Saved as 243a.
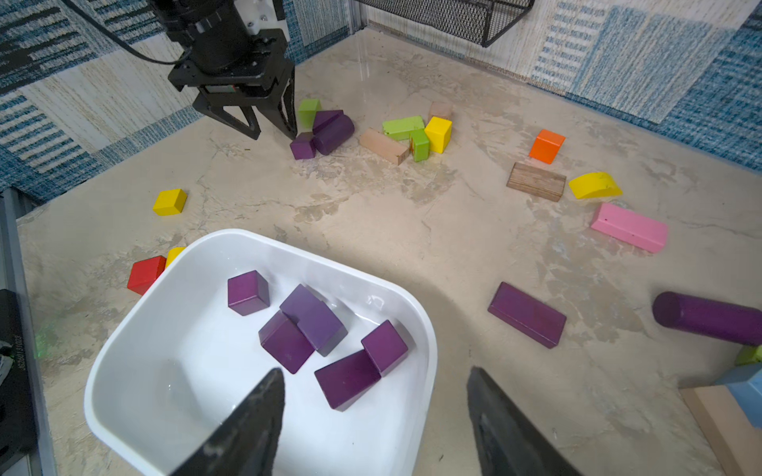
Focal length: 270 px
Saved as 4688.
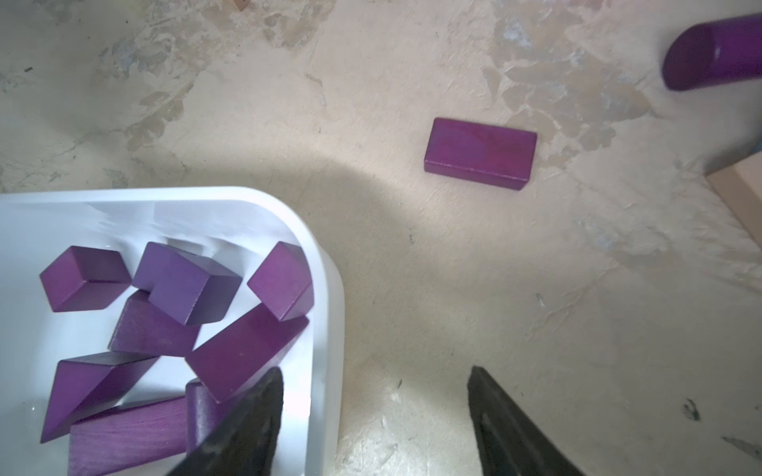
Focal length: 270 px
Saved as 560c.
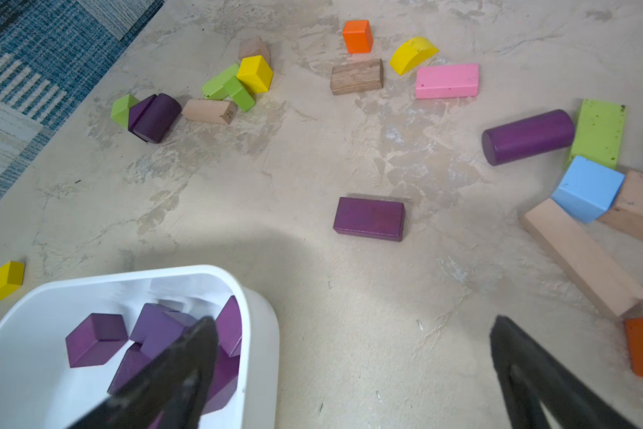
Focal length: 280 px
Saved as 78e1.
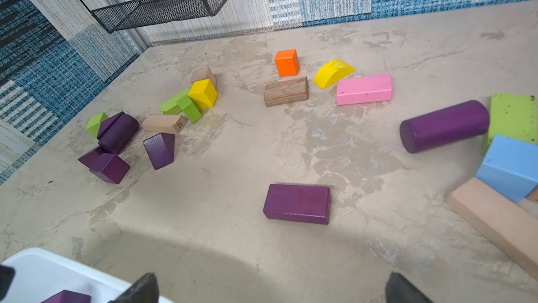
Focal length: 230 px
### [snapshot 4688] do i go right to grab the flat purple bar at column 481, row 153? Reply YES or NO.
YES

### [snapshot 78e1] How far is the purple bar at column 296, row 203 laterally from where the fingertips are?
right: 20 mm

